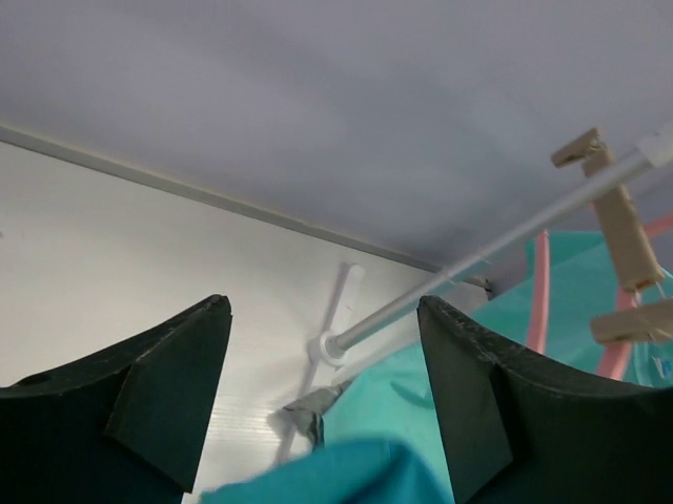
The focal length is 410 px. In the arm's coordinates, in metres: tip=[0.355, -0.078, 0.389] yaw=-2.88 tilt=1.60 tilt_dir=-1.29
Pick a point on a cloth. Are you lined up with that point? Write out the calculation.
Cloth: at (365, 471)
Where the gripper would land if lowered vertically: (112, 493)
Error right in the image ≈ 0.131 m
Error up in the image ≈ -0.009 m (measured parallel to the ground, though from here the point appears above the landing spot)
Image right, in the arm's axes = (cos(yaw), sin(yaw)) = (cos(-2.88), sin(-2.88)) = (-0.966, -0.259)
Image up, in the arm's axes = (-sin(yaw), cos(yaw)) = (0.259, -0.966)
Move = error right * image right + error up * image up = 0.131 * (-0.966, -0.259) + (-0.009) * (0.259, -0.966) = (-0.129, -0.025) m
New position = tip + move = (0.355, -0.078) + (-0.129, -0.025) = (0.226, -0.103) m
Distance to move = sqrt((-0.129)^2 + (-0.025)^2) = 0.131 m
Lined up (within 0.02 m)? 0.131 >= 0.02, so no
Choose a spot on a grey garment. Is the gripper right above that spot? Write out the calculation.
Grey garment: at (305, 412)
Where the gripper would land if lowered vertically: (112, 493)
Error right in the image ≈ 0.187 m
Error up in the image ≈ 0.106 m
Image right, in the arm's axes = (cos(yaw), sin(yaw)) = (cos(-2.88), sin(-2.88)) = (-0.966, -0.259)
Image up, in the arm's axes = (-sin(yaw), cos(yaw)) = (0.259, -0.966)
Move = error right * image right + error up * image up = 0.187 * (-0.966, -0.259) + 0.106 * (0.259, -0.966) = (-0.153, -0.151) m
New position = tip + move = (0.355, -0.078) + (-0.153, -0.151) = (0.202, -0.229) m
Distance to move = sqrt((-0.153)^2 + (-0.151)^2) = 0.215 m
Lined up (within 0.02 m)? 0.215 >= 0.02, so no
